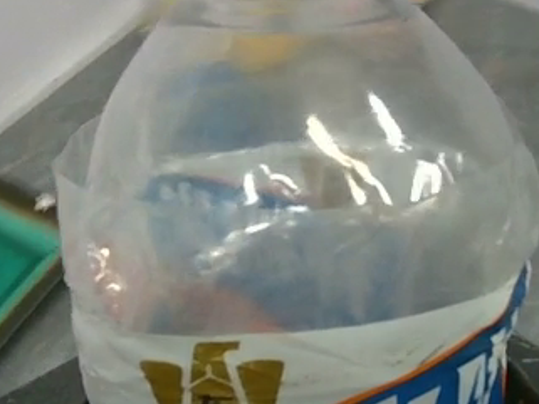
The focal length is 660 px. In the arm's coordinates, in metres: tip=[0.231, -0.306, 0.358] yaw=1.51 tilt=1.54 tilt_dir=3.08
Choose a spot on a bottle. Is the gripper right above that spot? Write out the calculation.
Bottle: pixel (301, 193)
Going straight down, the gripper lands at: (320, 303)
Offset right in the picture ≈ 0.005 m, ignoring height (the point only appears left of the landing spot because of the viewpoint)
Offset up in the picture ≈ -0.031 m, ignoring height (the point only appears above the landing spot because of the viewpoint)
Picture right, in the arm's axes = (cos(yaw), sin(yaw)) = (cos(1.51), sin(1.51)) = (0.061, 0.998)
Picture up, in the arm's axes = (-sin(yaw), cos(yaw)) = (-0.998, 0.061)
Move = offset right * picture right + offset up * picture up = 0.005 * (0.061, 0.998) + (-0.031) * (-0.998, 0.061) = (0.031, 0.003) m
Goal = tip + move = (0.231, -0.306) + (0.031, 0.003) = (0.262, -0.303) m
Distance to move = sqrt(0.031^2 + 0.003^2) = 0.031 m
Lined up (within 0.02 m)? 0.031 >= 0.02, so no
